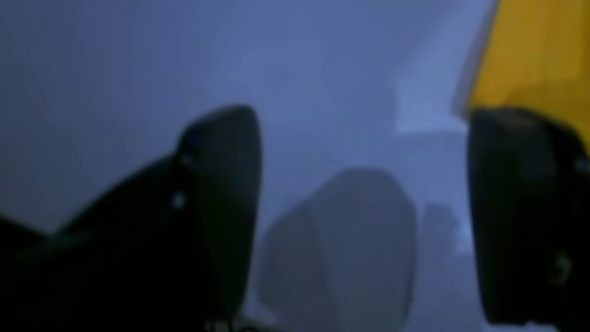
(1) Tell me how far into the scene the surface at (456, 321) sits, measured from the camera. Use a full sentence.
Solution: Relative to the camera, the surface at (456, 321) sits at a depth of 13.6 centimeters.
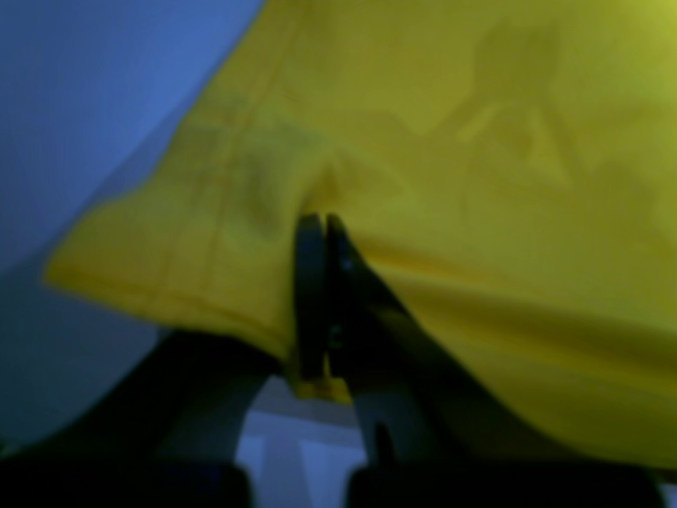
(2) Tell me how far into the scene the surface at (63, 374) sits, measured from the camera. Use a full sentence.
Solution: Relative to the camera, the surface at (63, 374) sits at a depth of 14.9 centimeters.
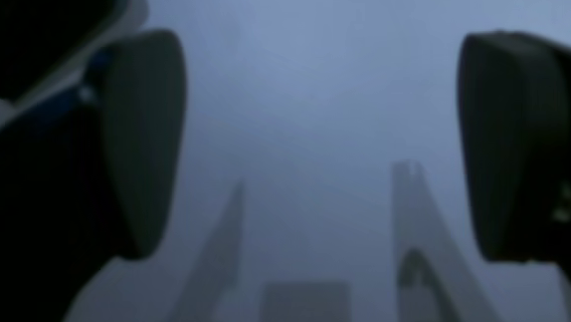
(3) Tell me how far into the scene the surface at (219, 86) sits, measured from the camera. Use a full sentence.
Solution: Relative to the camera, the surface at (219, 86) sits at a depth of 30.9 centimeters.
